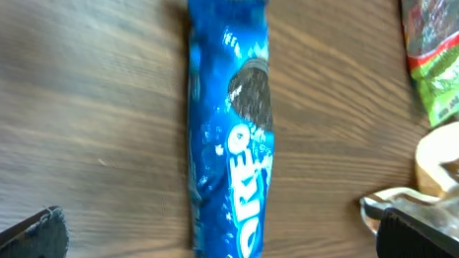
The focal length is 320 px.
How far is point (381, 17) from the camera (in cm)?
29.2
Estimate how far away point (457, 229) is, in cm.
30.9
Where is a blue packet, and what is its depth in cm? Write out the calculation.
Location: (231, 136)
Endpoints: (188, 133), (271, 131)
Size in pixels = sqrt((271 - 188)**2 + (133 - 131)**2) = 83 px
Actual size ~ 5.1 cm
Depth = focal length * actual size / size in pixels = 320 * 5.1 / 83 = 19.7 cm
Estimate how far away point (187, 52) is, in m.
0.198
